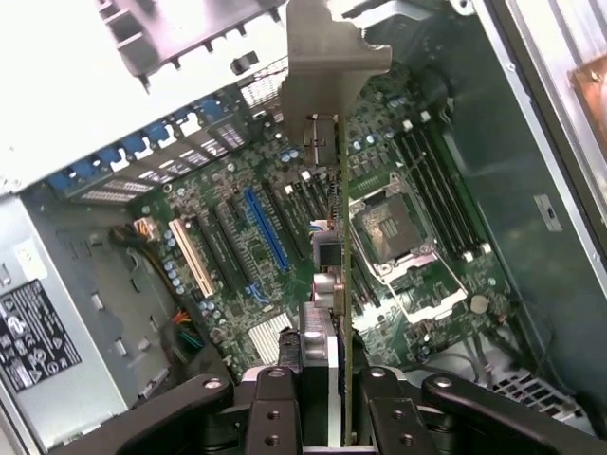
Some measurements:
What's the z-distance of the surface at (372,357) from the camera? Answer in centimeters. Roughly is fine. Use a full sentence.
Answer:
From where the picture was taken, the surface at (372,357) is about 39 centimeters away.
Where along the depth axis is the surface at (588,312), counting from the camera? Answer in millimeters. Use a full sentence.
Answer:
The depth of the surface at (588,312) is 277 millimeters.
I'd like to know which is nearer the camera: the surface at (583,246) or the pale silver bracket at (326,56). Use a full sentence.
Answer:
Checking the surface at (583,246) against the pale silver bracket at (326,56), the one with less depth is the pale silver bracket at (326,56).
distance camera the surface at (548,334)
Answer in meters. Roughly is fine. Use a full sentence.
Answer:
The surface at (548,334) is at a depth of 0.36 meters.
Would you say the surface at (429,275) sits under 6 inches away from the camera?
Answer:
No
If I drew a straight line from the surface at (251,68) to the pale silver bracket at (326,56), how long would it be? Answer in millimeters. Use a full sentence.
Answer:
The actual distance between the surface at (251,68) and the pale silver bracket at (326,56) is close to 160 millimeters.
